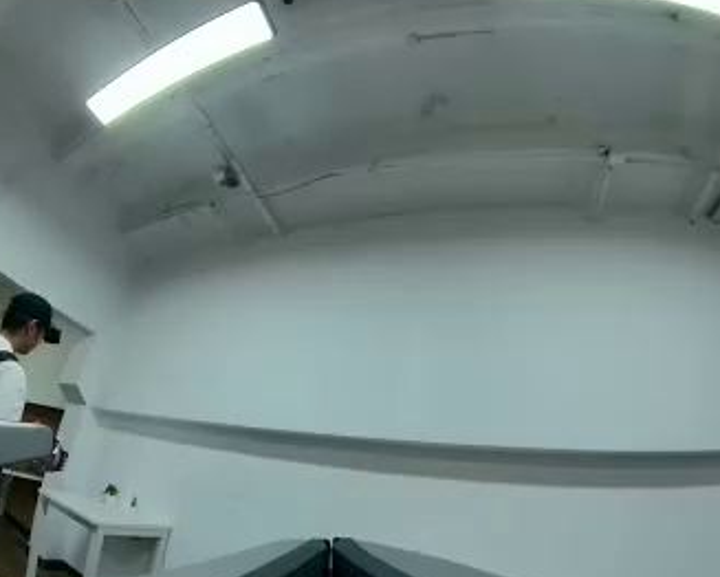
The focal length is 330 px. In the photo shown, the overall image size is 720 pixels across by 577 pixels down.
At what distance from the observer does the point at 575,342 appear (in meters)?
1.54

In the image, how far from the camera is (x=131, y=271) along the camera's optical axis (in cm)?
293.4

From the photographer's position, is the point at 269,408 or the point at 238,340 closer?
the point at 269,408

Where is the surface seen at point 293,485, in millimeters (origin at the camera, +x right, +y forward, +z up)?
(-359, 1566, -1062)

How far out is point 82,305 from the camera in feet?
7.83

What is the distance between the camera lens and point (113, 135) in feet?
7.30

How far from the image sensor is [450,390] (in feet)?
5.09

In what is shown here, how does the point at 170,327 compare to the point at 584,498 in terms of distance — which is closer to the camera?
the point at 584,498

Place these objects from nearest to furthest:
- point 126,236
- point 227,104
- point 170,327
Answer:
1. point 227,104
2. point 170,327
3. point 126,236

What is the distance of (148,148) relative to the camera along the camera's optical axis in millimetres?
2357

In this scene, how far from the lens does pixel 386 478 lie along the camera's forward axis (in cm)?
148.8

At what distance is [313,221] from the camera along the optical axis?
8.524 ft

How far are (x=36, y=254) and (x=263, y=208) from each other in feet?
6.20

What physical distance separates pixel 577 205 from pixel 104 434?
3996mm

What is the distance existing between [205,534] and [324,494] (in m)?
0.81

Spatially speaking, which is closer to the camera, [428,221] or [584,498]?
[584,498]

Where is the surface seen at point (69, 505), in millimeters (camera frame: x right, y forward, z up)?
(-1724, 1245, -1160)

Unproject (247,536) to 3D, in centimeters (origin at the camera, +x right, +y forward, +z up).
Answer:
(-62.1, 142.1, -133.7)

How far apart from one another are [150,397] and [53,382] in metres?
1.31

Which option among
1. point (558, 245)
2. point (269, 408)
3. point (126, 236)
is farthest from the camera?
point (126, 236)

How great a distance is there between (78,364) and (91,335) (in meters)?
0.29

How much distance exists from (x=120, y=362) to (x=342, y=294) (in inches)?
78.51

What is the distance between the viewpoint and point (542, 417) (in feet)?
4.45
